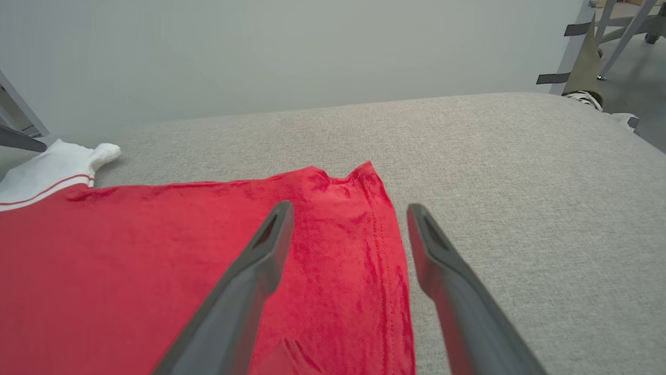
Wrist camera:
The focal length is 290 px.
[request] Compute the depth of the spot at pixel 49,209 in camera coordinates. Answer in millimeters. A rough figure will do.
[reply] 251 mm.
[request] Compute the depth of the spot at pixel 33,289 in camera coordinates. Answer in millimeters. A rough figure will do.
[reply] 190 mm.
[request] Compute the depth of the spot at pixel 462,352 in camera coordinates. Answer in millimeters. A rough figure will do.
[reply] 62 mm.
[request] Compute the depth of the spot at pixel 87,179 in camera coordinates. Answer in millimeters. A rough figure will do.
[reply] 266 mm.
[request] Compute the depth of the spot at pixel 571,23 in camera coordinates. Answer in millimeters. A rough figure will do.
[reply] 490 mm.
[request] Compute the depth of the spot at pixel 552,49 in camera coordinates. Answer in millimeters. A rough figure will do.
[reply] 522 mm.
